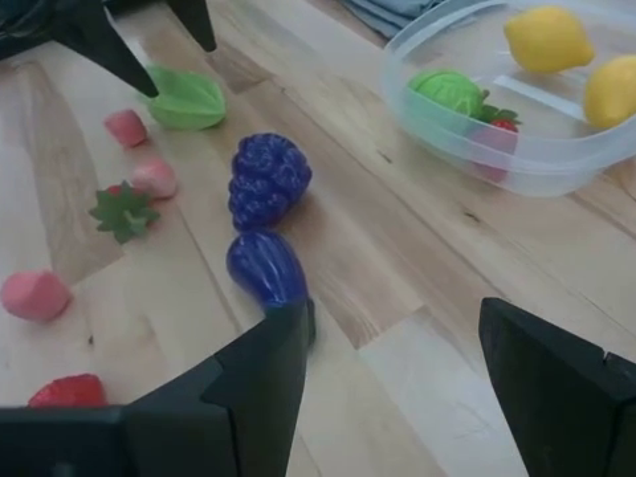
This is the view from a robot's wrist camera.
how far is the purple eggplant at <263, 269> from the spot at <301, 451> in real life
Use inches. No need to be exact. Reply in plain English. The purple eggplant at <263, 269> lies at a distance from the spot at <301, 451> of about 3 inches.
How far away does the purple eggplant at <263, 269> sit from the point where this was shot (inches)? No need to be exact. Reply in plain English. The camera sees the purple eggplant at <263, 269> at a depth of 9 inches.
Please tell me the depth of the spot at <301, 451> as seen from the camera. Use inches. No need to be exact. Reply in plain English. The distance from the camera to the spot at <301, 451> is 8 inches.
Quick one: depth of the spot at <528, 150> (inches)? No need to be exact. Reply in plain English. The z-distance from the camera to the spot at <528, 150> is 8 inches.
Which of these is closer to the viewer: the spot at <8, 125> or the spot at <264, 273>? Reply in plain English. Looking at the spot at <8, 125> and the spot at <264, 273>, the camera sits closer to the spot at <264, 273>.
